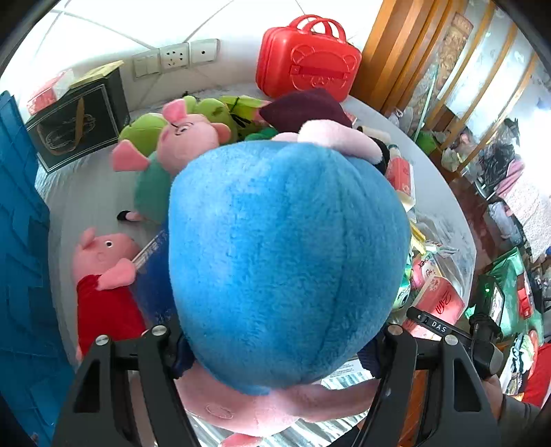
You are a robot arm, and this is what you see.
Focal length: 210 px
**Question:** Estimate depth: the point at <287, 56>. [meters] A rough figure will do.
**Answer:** It's 0.40 meters away.

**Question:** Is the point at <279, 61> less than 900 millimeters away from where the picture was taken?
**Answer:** yes

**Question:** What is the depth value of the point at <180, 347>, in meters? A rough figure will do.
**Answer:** Roughly 0.07 meters.

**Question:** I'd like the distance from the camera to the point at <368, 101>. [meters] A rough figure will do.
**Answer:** Close to 0.78 meters.

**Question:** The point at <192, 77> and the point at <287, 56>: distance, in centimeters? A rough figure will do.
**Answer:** I'd say 29 centimeters.

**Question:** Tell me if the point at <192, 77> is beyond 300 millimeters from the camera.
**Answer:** yes

